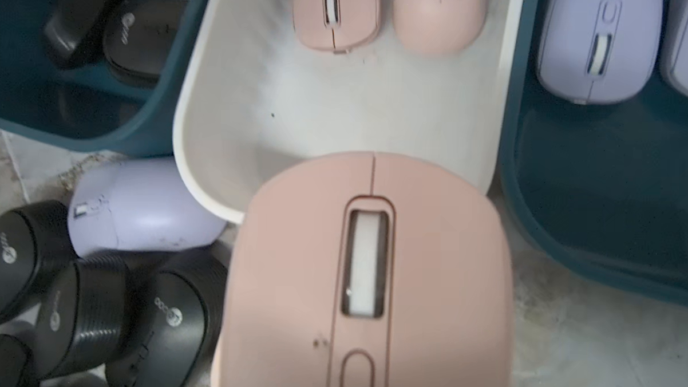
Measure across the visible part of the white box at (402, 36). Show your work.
Real size ≈ 16.0 cm
Opposite edges: (209, 3), (513, 56)
Size in the image = √((513 − 209)² + (56 − 3)²) = 309 px
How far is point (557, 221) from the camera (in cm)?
21.3
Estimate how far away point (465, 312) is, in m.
0.07
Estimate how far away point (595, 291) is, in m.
0.21
